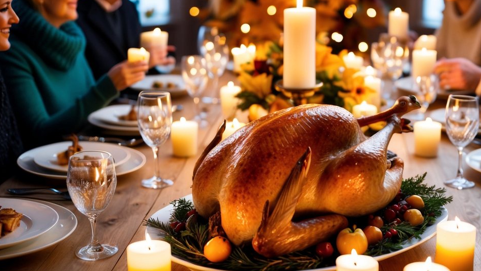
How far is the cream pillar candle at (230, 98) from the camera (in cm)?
211.7
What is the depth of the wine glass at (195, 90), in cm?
209.8
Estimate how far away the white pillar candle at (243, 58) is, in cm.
241.6
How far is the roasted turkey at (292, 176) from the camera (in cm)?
108.3
